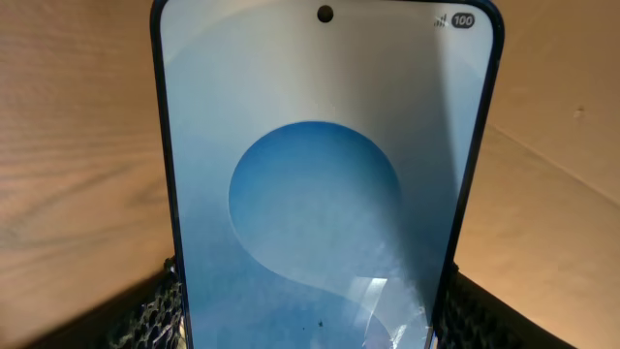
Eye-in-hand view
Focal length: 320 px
Could you tell me how far apart the point at (298,220) and the point at (423,268) really are?
A: 2.7 in
B: 5.0 in
C: 0.8 in
D: 1.4 in
D
Range to the point at (499,184)?
A: 30.9 in
B: 50.7 in
C: 83.3 in
A
what depth is the point at (114,249) at
A: 21.1 in
B: 12.1 in
C: 36.9 in
B
